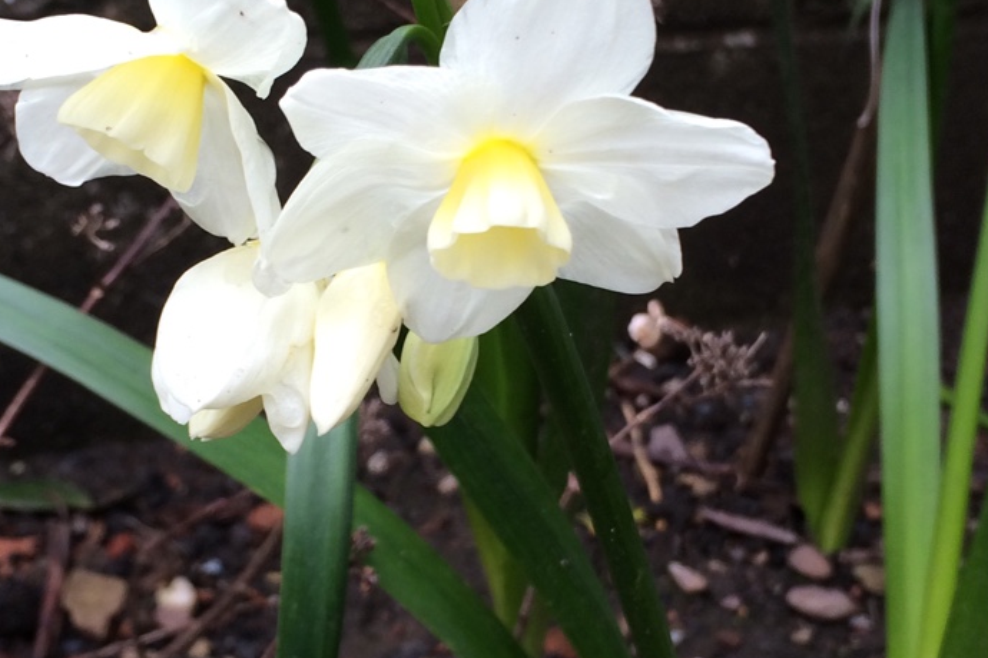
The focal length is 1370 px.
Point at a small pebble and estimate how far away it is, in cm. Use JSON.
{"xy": [821, 602], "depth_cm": 26.1}
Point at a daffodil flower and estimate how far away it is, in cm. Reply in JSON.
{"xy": [507, 153], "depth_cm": 13.4}
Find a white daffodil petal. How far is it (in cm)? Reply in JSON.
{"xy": [25, 50], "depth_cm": 13.3}
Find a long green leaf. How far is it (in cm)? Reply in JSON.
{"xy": [904, 346], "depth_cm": 22.1}
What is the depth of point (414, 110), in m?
0.130
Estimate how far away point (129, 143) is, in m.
0.136
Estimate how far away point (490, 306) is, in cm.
13.4
